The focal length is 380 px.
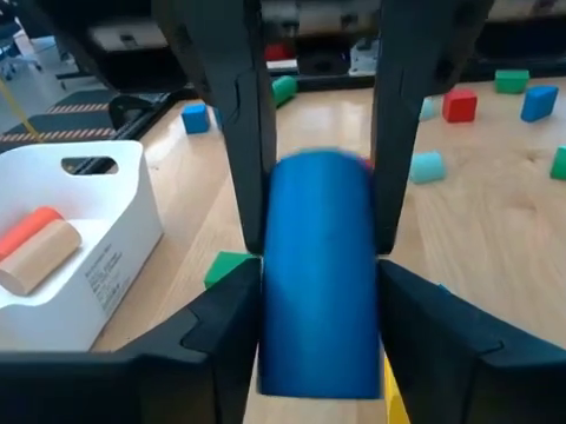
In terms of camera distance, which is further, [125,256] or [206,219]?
[206,219]

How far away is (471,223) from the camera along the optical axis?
0.306 m

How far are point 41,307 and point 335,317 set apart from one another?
18.9 cm

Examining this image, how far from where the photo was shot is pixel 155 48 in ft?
0.469

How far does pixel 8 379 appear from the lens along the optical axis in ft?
0.113

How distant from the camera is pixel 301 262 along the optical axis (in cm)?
9.2

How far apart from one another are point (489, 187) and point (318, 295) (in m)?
0.310

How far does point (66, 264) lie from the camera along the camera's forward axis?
0.318m

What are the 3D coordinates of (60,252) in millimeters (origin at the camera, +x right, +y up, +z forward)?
(-181, -33, 310)

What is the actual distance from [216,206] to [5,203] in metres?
0.181

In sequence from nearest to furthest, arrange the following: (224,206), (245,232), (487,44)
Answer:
(245,232), (487,44), (224,206)

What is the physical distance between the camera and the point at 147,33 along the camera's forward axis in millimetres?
135

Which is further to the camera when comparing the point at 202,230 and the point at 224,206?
the point at 224,206

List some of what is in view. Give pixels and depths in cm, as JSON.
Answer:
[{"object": "orange-tipped tan cylinder", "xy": [30, 250], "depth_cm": 29.4}]

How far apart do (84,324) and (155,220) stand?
109mm

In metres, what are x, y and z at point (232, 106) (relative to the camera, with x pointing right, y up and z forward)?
(-0.015, 0.031, 0.113)

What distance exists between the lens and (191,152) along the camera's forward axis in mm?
476

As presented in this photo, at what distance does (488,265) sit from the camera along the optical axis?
0.879ft
